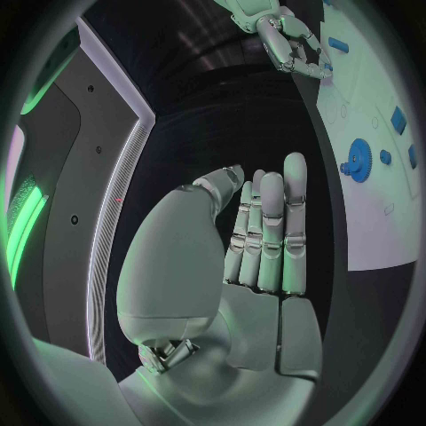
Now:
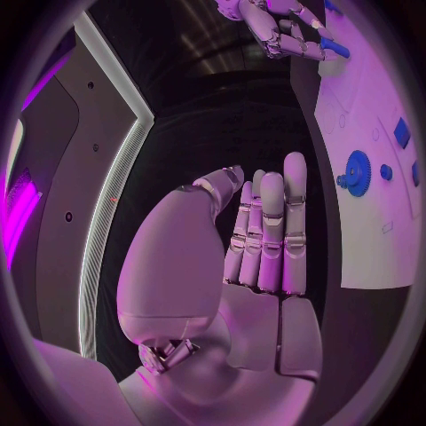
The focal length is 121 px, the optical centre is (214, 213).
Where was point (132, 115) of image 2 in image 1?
[134, 116]
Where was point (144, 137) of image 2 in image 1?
[146, 136]
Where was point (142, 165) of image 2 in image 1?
[145, 164]
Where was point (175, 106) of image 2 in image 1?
[176, 104]
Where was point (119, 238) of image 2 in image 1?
[125, 237]
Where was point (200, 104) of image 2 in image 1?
[201, 100]
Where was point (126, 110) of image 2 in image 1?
[127, 111]
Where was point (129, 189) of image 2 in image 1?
[133, 189]
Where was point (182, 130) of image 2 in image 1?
[184, 128]
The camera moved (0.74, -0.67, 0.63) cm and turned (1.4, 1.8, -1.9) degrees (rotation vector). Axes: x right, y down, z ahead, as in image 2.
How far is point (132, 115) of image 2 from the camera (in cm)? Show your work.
Match in image 1: (134, 116)
Lens distortion: too large to triangulate
Depth by eye ~ 127.6 cm
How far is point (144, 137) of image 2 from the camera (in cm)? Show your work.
Match in image 1: (146, 136)
Lens distortion: too large to triangulate
Depth by eye ~ 137.5 cm
